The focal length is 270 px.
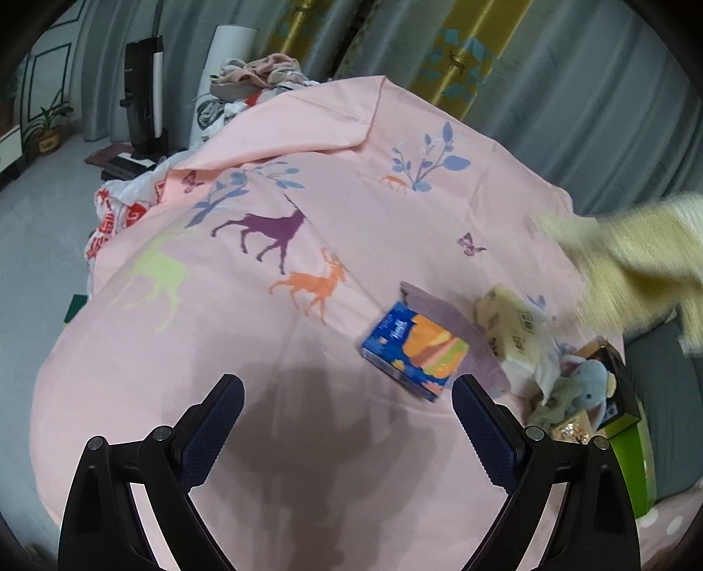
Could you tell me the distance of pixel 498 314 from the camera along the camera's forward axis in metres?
0.271

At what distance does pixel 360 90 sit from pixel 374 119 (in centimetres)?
7.7

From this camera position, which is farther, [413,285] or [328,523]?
[413,285]

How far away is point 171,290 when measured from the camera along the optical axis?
0.177m

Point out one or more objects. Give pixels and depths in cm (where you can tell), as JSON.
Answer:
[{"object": "cream tissue pack", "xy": [514, 330], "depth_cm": 24.9}, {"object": "mauve cloth", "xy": [480, 354], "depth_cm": 22.5}, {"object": "pink sheet", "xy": [308, 211]}, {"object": "grey-blue plush elephant", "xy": [580, 387]}]

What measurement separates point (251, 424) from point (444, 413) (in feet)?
0.511

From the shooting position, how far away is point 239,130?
40.0 cm

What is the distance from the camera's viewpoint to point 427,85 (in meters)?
0.699

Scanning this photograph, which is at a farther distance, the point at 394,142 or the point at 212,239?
the point at 394,142

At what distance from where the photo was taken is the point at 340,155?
0.484m

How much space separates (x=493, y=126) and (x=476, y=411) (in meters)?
1.052

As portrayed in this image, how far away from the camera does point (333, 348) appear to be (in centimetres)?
20.8

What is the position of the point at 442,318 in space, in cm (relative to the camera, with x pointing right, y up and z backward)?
(9.1, -1.7, -25.1)

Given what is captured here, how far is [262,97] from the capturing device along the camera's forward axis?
0.407 meters

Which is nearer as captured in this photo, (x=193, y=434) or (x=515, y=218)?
(x=193, y=434)

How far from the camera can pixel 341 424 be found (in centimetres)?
17.1

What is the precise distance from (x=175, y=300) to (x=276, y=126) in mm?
403

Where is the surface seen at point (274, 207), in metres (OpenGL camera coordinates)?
(-0.080, 0.100, -0.274)
